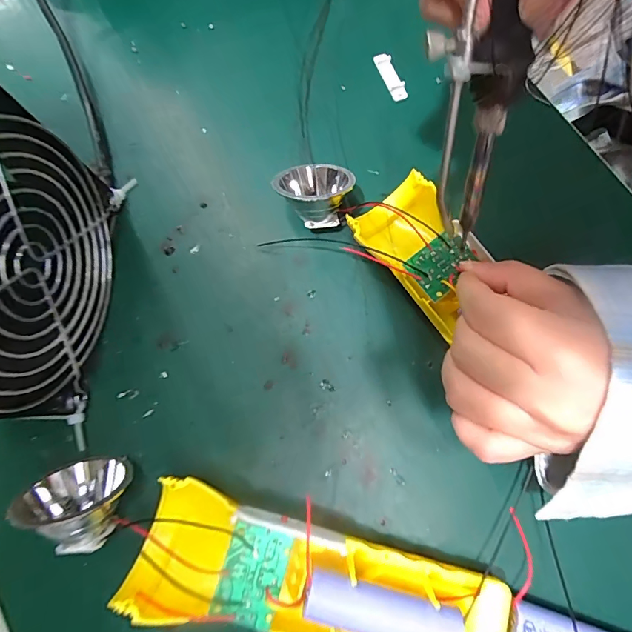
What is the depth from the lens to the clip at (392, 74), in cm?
27.8
